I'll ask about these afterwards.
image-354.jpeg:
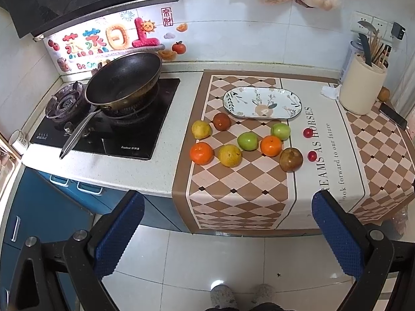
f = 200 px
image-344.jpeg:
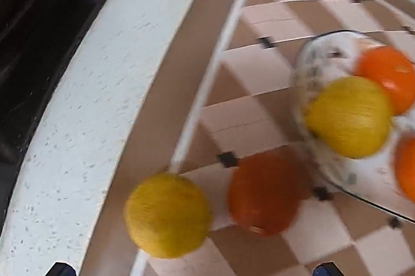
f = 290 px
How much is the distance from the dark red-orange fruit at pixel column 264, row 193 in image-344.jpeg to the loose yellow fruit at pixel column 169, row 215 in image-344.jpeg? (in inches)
2.5
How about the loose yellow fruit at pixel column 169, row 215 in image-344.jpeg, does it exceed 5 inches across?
no
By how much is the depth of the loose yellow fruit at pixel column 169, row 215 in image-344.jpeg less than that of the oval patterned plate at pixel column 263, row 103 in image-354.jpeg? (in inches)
21.6
